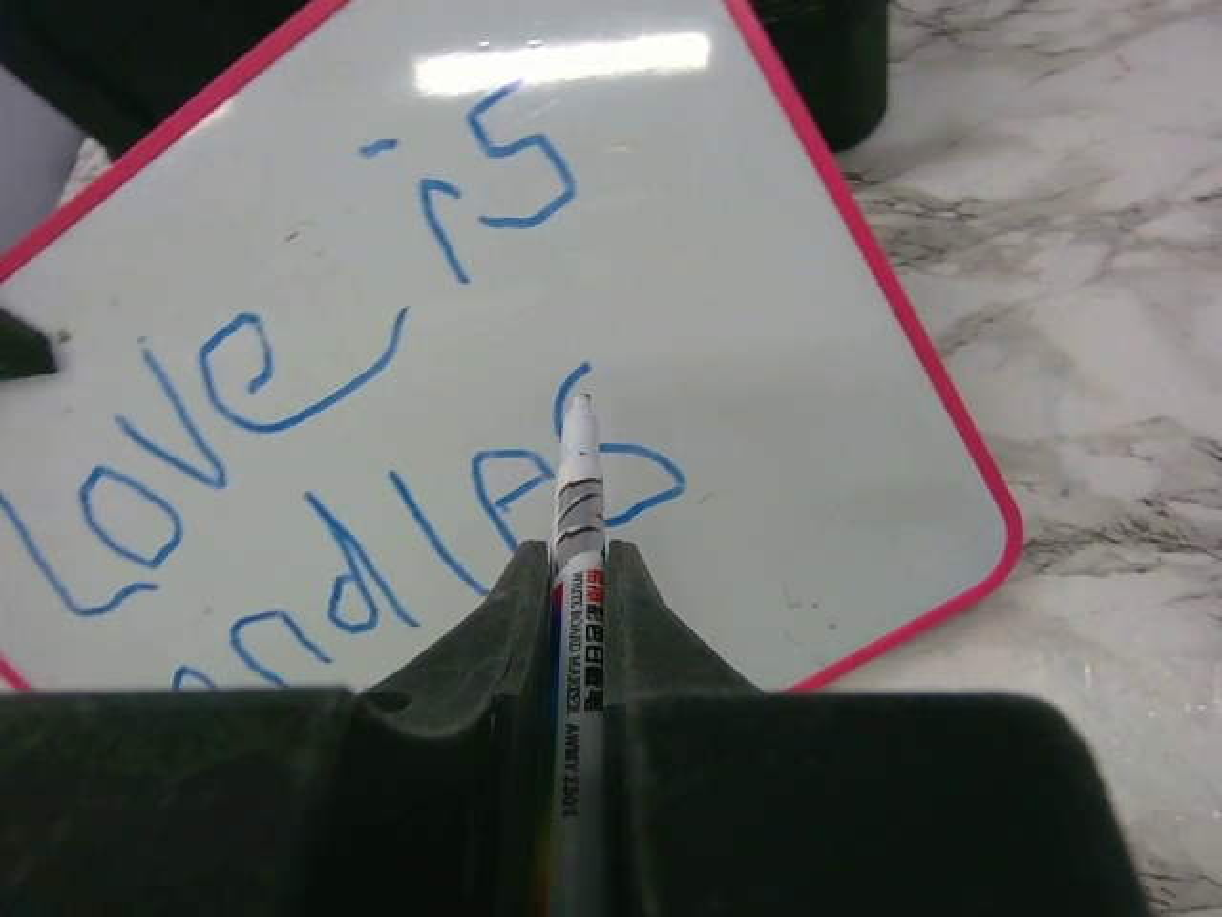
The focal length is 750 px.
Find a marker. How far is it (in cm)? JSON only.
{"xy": [579, 533], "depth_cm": 13.6}
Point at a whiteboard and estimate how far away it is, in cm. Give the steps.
Location: (329, 306)
Edges: (58, 343), (928, 343)
Size in pixels = 928 - 58 = 870 px
True size ~ 29.1 cm
Depth = focal length * true size / size in pixels = 750 * 29.1 / 870 = 25.1 cm
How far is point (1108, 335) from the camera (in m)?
0.303
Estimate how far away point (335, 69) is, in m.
0.224
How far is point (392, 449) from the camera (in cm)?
25.9
